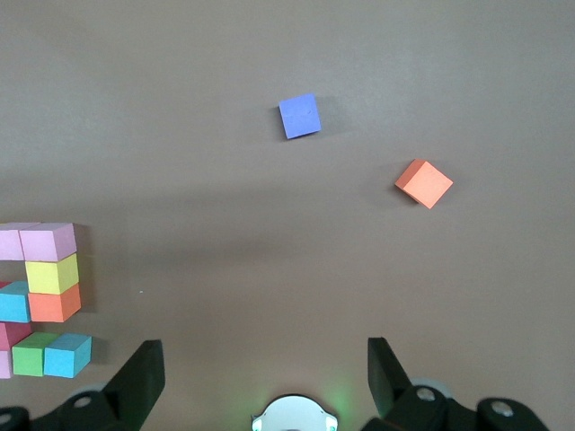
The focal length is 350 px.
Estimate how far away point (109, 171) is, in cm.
65.8
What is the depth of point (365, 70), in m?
0.602
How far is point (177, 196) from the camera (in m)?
0.664
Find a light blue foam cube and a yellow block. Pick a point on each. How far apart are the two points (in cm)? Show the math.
Light blue foam cube: at (68, 354), depth ≈ 68.7 cm
Yellow block: at (48, 277), depth ≈ 64.5 cm
Difference across the image ≈ 16.0 cm
Depth difference = 68.7 − 64.5 = 4.2 cm
Total distance = √(difference across the image² + depth difference²) = √(16.0² + 4.2²) = 16.5 cm
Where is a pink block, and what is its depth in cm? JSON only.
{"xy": [47, 241], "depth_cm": 62.7}
